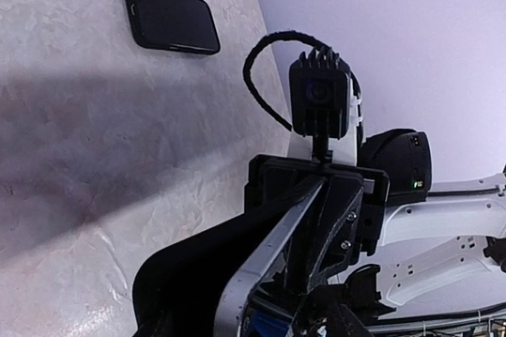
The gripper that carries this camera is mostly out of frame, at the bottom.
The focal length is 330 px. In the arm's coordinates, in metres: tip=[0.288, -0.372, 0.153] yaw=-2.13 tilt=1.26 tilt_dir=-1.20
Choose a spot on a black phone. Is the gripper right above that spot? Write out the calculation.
Black phone: at (171, 20)
Going straight down, the gripper lands at: (33, 295)
Error right in the picture ≈ 0.075 m
Error up in the picture ≈ 0.272 m
Picture right, in the arm's axes = (cos(yaw), sin(yaw)) = (cos(-2.13), sin(-2.13)) = (-0.531, -0.848)
Picture up, in the arm's axes = (-sin(yaw), cos(yaw)) = (0.848, -0.531)
Move = error right × picture right + error up × picture up = 0.075 × (-0.531, -0.848) + 0.272 × (0.848, -0.531) = (0.191, -0.208) m
Target = tip + move = (0.288, -0.372) + (0.191, -0.208) = (0.479, -0.580) m
Distance to move = √(0.191² + (-0.208)²) = 0.282 m
Lined up (within 0.02 m)? 0.282 ≥ 0.02, so no
